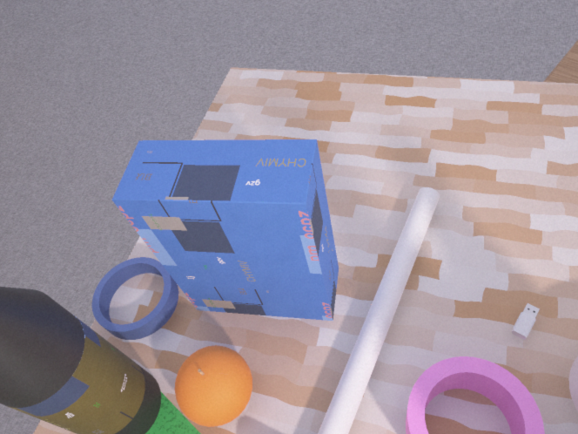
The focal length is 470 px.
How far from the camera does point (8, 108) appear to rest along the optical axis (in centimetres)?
218.0

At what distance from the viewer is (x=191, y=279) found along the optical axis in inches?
18.19

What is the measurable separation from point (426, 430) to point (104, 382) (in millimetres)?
262

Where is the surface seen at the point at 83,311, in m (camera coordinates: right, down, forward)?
(-0.641, 0.294, 1.463)

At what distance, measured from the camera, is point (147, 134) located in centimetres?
190.4

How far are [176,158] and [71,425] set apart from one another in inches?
9.20

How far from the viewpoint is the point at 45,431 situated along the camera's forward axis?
1.563 feet

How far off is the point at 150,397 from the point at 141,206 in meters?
0.201

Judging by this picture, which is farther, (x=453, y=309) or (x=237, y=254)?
(x=453, y=309)

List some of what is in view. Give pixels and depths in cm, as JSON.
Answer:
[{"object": "box", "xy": [237, 223], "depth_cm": 36.5}, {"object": "USB stick", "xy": [525, 322], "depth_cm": 45.0}]

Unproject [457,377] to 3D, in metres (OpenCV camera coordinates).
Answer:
(0.147, 0.140, 0.407)

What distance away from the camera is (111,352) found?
0.399 metres

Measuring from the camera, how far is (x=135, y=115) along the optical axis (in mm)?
1990

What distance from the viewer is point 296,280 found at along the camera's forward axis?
0.428m

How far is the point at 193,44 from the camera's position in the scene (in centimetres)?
223.2

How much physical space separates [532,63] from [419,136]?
4.738 feet
